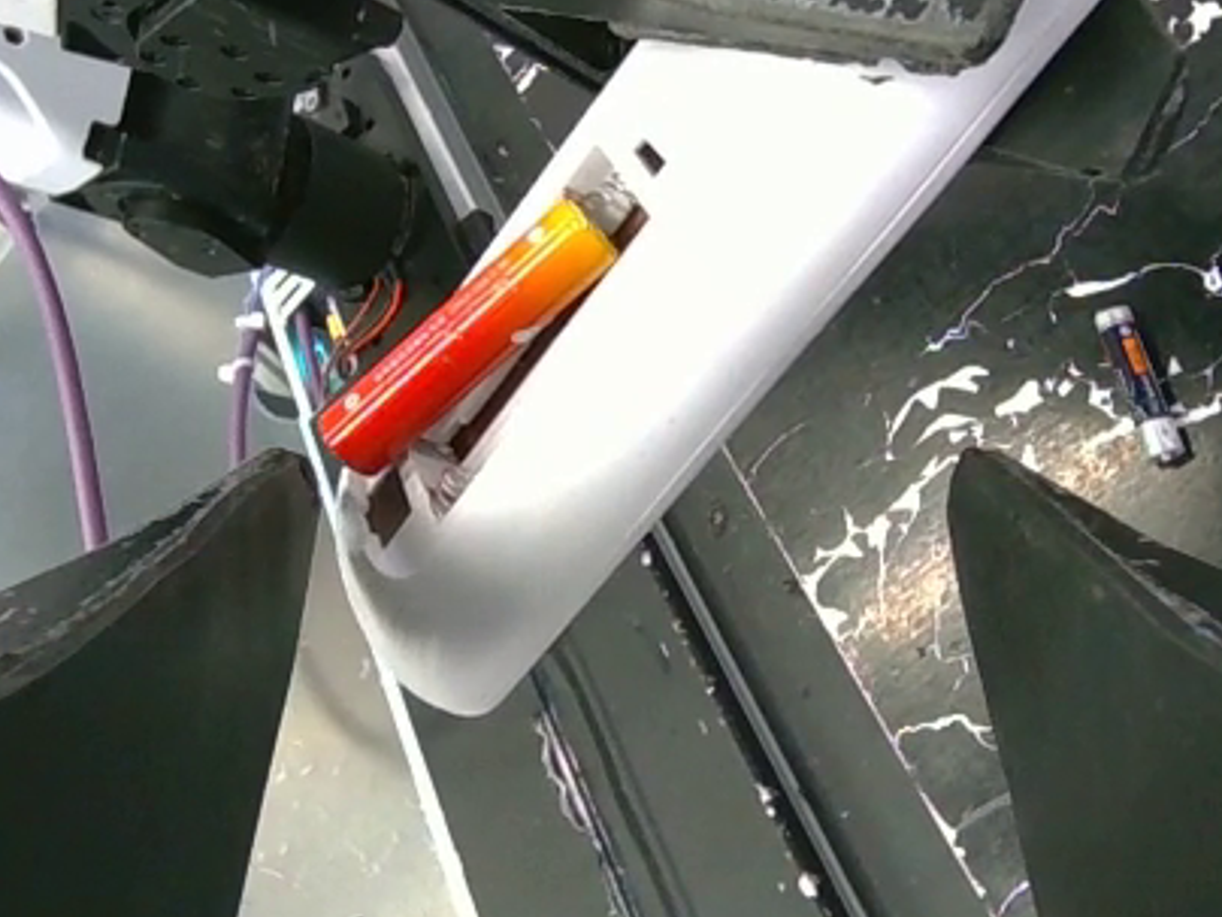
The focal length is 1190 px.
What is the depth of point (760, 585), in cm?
37.7
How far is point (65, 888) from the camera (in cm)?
8.5
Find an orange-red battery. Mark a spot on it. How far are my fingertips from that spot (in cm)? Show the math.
Where the fingertips would meet: at (636, 482), depth ~ 14.9 cm
Orange-red battery: at (527, 285), depth ~ 13.9 cm
Ahead = object depth - fingertip depth = 13.9 - 14.9 = -1.0 cm
Right of the fingertips ~ -1.3 cm
Down from the fingertips ~ -2.4 cm
Total distance = sqrt(ahead**2 + right**2 + down**2) = sqrt((-1.0)**2 + (-1.3)**2 + (-2.4)**2) = 2.9 cm
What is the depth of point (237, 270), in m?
0.450
